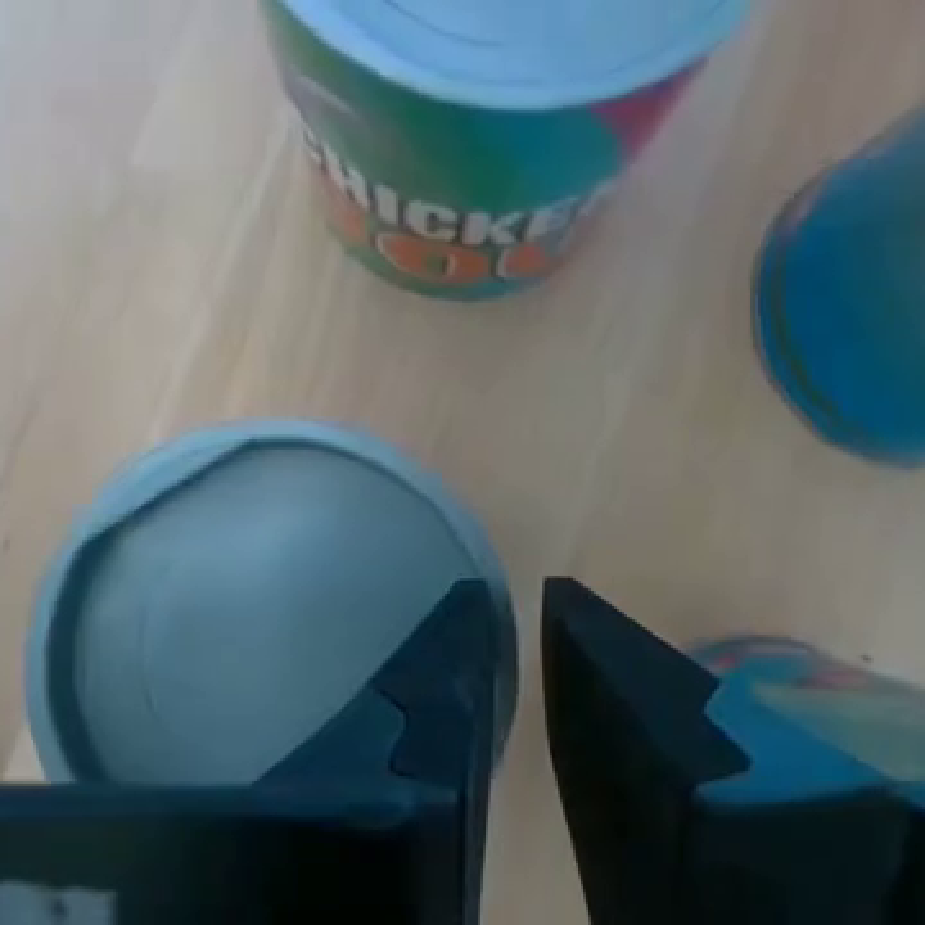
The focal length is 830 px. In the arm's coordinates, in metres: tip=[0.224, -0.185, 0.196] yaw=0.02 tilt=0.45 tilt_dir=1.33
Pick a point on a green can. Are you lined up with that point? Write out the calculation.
Green can: pixel (461, 155)
Going straight down, the gripper lands at: (391, 565)
Gap right in the picture ≈ -0.008 m, after correcting for the viewing angle (in raw pixels, the point is right of the landing spot)
Gap up in the picture ≈ 0.055 m
Picture right, in the arm's axes = (cos(yaw), sin(yaw)) = (cos(0.02), sin(0.02)) = (1.000, 0.020)
Picture up, in the arm's axes = (-sin(yaw), cos(yaw)) = (-0.020, 1.000)
Move = gap right × picture right + gap up × picture up = -0.008 × (1.000, 0.020) + 0.055 × (-0.020, 1.000) = (-0.009, 0.055) m
Target = tip + move = (0.224, -0.185) + (-0.009, 0.055) = (0.215, -0.130) m
Distance to move = √((-0.009)² + 0.055²) = 0.056 m
Lined up (within 0.02 m)? 0.056 ≥ 0.02, so no
